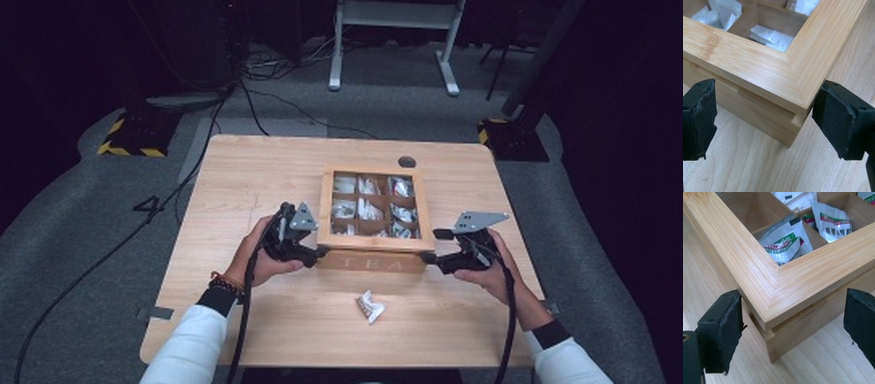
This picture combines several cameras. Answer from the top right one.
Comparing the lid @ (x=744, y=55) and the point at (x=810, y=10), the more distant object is the point at (x=810, y=10).
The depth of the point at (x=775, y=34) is 0.157 meters.
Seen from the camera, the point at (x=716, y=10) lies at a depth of 0.171 meters.
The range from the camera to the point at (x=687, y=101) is 0.075 meters.
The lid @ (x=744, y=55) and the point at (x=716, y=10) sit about 0.113 meters from each other.
